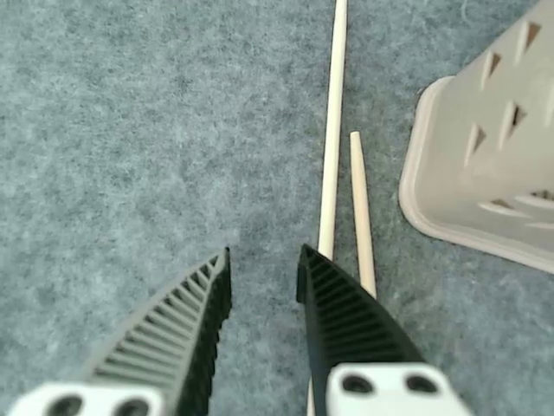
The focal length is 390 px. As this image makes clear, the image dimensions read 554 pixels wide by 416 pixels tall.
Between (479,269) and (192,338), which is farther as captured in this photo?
(479,269)

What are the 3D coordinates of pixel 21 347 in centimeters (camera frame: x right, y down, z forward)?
(-9.5, 5.4, 15.0)

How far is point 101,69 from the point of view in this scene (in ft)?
0.544

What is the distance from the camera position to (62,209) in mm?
158

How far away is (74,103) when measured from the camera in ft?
0.538

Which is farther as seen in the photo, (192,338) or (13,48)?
(13,48)

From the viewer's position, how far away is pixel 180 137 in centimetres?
16.3

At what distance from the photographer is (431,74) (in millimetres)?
182

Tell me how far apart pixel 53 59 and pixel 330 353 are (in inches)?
6.38

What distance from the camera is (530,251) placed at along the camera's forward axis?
167 mm

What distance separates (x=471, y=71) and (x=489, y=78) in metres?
0.017

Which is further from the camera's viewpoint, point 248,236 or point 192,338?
point 248,236

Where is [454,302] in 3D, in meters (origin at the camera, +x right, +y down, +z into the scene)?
(0.078, 0.041, 0.167)

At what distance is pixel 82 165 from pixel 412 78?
0.489 feet

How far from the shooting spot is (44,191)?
15.9 centimetres

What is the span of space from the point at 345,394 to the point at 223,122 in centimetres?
12.1

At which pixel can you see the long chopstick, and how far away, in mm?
(331, 130), 168 mm

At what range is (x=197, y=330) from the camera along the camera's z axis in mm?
93
